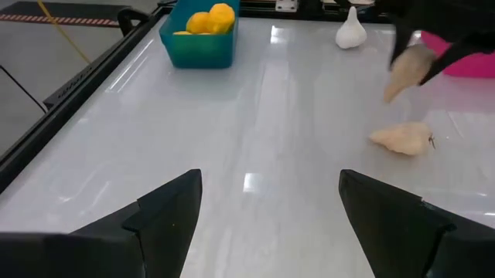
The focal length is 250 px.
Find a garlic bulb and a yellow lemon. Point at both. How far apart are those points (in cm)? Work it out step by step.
Garlic bulb: pixel (411, 65), depth ≈ 27.1 cm
Yellow lemon: pixel (222, 14), depth ≈ 43.0 cm
Difference across the image ≈ 26.2 cm
Depth difference = 43.0 - 27.1 = 15.9 cm
Straight-line distance = √(difference across the image² + depth difference²) = √(26.2² + 15.9²) = 30.6 cm
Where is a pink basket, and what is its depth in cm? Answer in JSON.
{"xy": [475, 66], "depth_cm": 40.9}
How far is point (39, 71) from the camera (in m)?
1.99
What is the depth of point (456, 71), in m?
0.42
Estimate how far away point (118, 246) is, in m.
0.05
